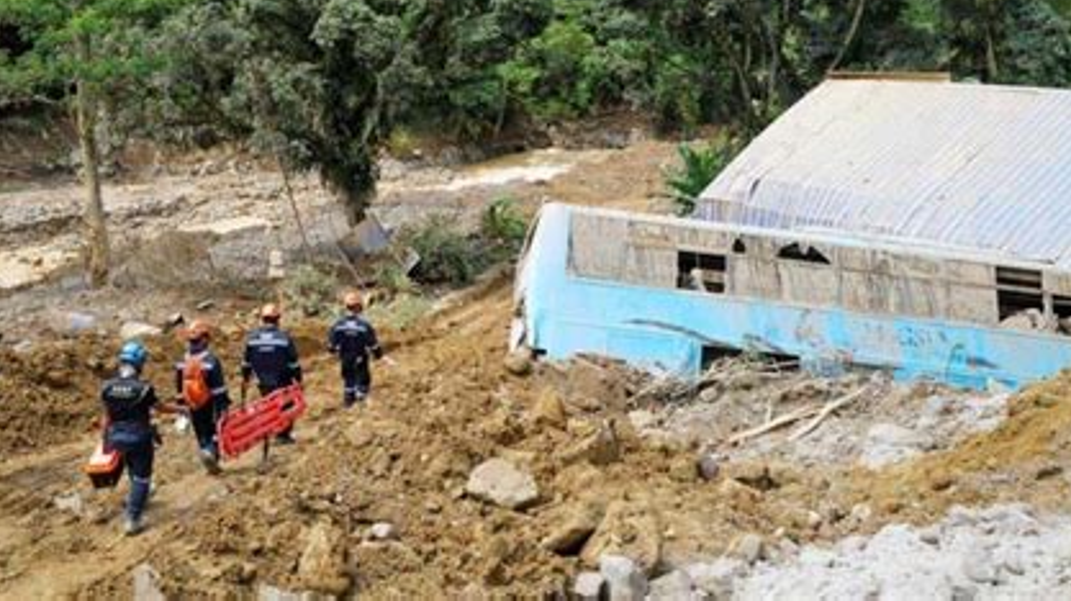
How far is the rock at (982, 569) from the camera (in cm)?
790.2
